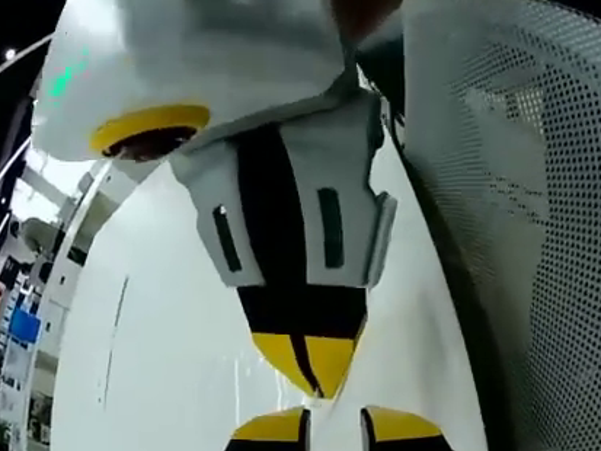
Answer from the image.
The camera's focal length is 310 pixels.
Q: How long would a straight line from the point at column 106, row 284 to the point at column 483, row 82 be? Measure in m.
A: ~0.859 meters
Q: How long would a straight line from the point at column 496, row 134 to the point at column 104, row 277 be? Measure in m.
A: ~0.925 meters
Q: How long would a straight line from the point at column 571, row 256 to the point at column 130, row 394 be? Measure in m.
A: ~0.538 meters
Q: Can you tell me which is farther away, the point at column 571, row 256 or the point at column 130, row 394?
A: the point at column 130, row 394
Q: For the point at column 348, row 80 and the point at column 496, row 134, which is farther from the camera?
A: the point at column 496, row 134
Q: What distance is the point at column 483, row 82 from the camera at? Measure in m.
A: ~0.141 meters
